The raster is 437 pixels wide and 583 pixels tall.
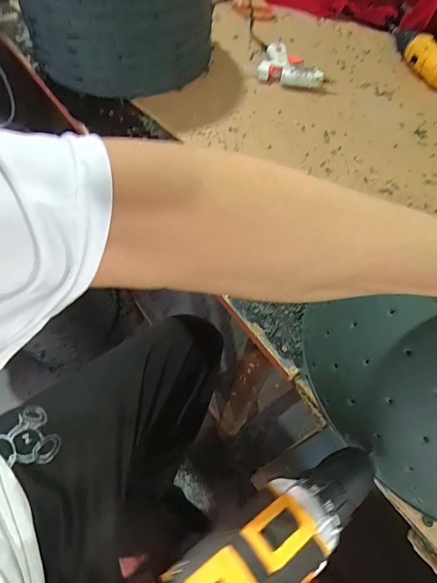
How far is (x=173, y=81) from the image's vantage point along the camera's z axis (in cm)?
65.4

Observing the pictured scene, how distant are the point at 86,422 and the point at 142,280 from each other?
361 mm

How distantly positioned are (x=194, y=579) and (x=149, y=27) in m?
0.627

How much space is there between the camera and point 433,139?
600mm

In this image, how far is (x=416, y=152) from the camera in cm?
57.8

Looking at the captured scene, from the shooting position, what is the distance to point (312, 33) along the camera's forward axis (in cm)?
75.5

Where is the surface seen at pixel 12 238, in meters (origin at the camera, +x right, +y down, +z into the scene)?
(-0.078, -0.020, 0.141)

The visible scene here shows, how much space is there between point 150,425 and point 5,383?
79.4cm

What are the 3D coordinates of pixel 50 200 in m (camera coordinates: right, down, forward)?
(-0.066, -0.036, 0.148)

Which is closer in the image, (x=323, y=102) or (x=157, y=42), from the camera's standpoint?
(x=157, y=42)

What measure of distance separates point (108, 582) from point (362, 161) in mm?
639

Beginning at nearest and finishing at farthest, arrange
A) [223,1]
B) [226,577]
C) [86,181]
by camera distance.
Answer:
1. [86,181]
2. [226,577]
3. [223,1]

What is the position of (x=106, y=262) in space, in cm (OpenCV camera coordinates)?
(-5.4, -1.4, 17.9)

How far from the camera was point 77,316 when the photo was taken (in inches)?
37.28

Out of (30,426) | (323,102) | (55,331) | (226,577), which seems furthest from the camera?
(55,331)

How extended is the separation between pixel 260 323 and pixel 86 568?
13.22 inches

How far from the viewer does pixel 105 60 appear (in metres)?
0.620

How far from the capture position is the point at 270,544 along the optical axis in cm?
23.2

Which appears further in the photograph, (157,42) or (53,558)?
(157,42)

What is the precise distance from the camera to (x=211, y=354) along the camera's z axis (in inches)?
22.84

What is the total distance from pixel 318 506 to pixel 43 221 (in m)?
0.244

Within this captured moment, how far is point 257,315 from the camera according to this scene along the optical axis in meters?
0.417

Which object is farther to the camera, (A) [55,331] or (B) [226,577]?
(A) [55,331]
